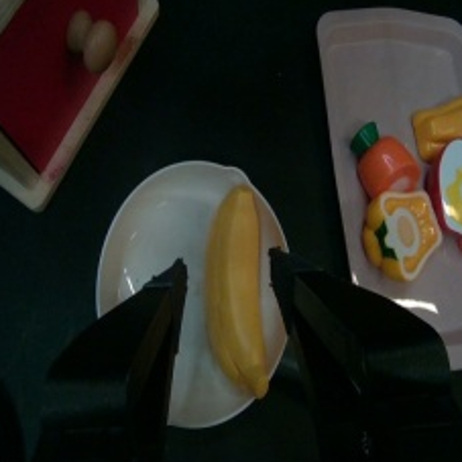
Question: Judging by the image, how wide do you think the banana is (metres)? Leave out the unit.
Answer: 0.033

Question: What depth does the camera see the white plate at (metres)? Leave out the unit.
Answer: 0.215

